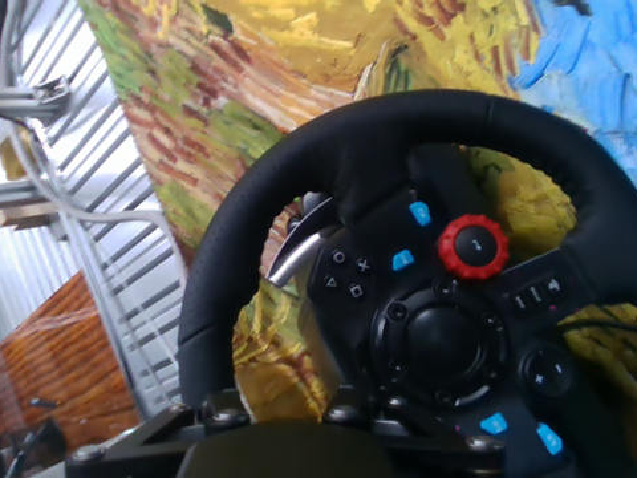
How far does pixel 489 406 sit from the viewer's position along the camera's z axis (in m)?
0.311

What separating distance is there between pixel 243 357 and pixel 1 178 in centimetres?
60.5

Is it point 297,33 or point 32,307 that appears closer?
point 297,33

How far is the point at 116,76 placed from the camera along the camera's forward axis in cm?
69.9

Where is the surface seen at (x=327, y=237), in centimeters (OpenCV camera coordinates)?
(0.5, -0.1, 34.8)

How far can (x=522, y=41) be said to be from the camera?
41.7 centimetres

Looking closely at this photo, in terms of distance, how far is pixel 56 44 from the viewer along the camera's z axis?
768mm

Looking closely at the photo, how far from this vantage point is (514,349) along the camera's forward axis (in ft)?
1.037

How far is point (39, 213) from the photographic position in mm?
931

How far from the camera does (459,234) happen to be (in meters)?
0.318

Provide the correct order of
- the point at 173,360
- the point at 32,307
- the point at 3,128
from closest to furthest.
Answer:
the point at 173,360 → the point at 3,128 → the point at 32,307

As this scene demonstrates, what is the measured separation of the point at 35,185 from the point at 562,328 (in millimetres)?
738

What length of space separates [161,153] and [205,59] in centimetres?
12.1

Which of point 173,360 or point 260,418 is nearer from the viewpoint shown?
point 260,418

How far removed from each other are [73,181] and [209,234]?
1.877ft

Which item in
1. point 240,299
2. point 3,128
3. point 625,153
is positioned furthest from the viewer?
point 3,128

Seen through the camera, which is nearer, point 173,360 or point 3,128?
point 173,360

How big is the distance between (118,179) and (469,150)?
46.3 cm

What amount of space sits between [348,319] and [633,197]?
0.159 meters

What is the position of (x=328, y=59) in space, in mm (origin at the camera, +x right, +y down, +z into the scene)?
(8, -155, 517)

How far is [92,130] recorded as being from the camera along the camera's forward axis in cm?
75.8

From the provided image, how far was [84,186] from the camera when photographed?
2.597ft

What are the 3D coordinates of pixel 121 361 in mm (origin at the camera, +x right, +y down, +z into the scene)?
(-267, 166, 807)
